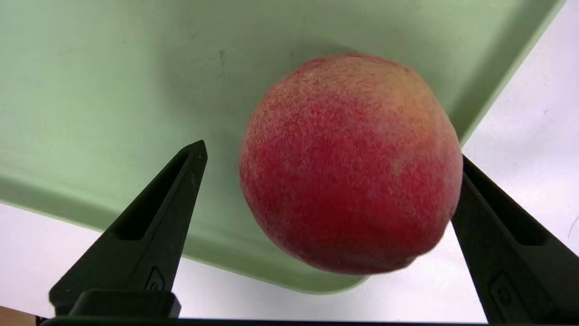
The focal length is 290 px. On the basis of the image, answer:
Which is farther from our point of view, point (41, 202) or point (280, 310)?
point (280, 310)

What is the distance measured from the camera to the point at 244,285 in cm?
19.6

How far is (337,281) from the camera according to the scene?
182mm

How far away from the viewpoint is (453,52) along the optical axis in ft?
0.381

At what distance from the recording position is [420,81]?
3.38 inches

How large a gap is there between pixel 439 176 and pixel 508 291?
0.109 ft

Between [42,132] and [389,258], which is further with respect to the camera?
[42,132]

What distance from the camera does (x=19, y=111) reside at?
0.146m

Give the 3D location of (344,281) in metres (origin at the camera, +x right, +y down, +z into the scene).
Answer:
(0.033, 0.072, 0.181)

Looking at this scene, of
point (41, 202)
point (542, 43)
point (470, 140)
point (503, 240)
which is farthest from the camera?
point (41, 202)

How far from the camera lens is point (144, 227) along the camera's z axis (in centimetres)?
8.0

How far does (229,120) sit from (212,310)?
15.0 centimetres

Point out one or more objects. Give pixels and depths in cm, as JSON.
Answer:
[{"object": "peach", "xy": [348, 163], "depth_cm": 7.1}]

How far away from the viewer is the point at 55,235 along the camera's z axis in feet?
0.623

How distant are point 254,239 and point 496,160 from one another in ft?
0.433

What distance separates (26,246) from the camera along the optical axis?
198mm

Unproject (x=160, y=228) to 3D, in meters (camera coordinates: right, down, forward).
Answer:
(-0.035, 0.017, 0.077)

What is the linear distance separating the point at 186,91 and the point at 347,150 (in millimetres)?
92
